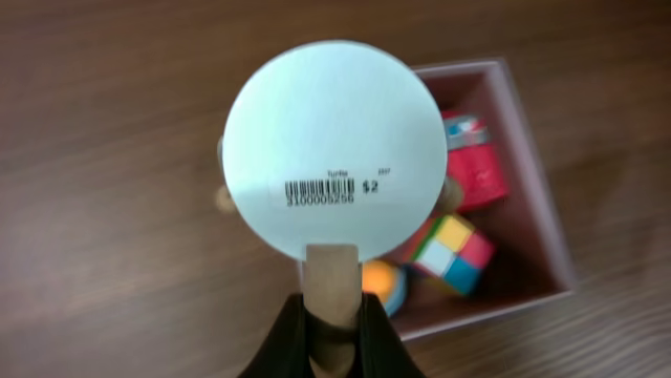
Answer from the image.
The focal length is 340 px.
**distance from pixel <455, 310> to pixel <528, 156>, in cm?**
13.4

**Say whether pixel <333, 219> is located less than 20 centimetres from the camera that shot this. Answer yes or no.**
yes

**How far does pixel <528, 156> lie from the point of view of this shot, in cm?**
26.7

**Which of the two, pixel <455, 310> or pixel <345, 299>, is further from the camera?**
pixel <455, 310>

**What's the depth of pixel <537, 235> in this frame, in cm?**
26.2

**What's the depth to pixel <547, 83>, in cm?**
39.5

